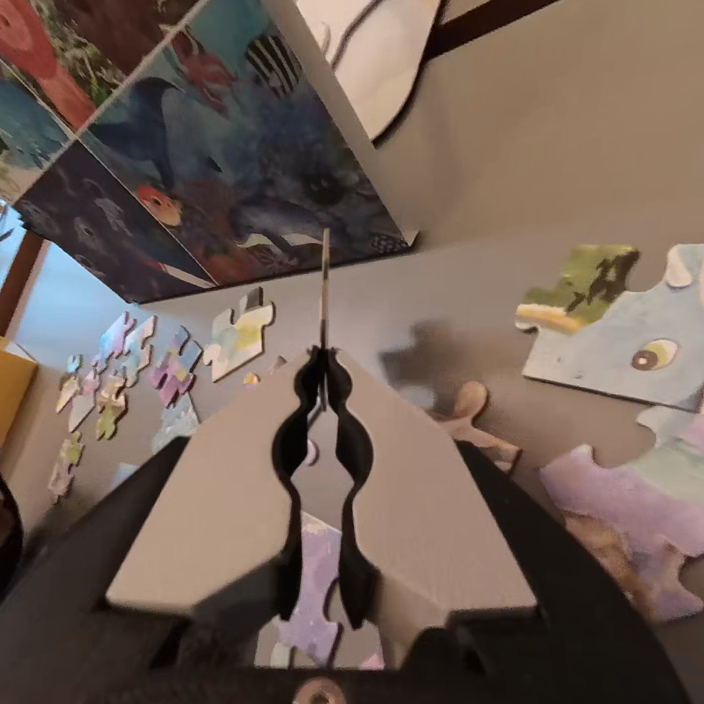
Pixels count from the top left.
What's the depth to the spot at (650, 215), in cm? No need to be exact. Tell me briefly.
Maybe 15 cm.

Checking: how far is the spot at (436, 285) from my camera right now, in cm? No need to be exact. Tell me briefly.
Its depth is about 19 cm.

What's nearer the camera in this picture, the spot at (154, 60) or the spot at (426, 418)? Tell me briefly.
The spot at (426, 418) is in front.

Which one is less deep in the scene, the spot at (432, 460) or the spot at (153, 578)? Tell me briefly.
It looks like the spot at (153, 578) is nearer.

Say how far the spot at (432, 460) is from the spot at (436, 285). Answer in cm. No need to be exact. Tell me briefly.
Just about 11 cm.

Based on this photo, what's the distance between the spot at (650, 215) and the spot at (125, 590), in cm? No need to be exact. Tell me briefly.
Around 17 cm, point to point.

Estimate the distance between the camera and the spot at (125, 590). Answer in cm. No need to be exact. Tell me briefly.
The spot at (125, 590) sits about 6 cm away.

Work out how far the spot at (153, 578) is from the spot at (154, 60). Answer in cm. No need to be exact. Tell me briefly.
Roughly 19 cm in a straight line.

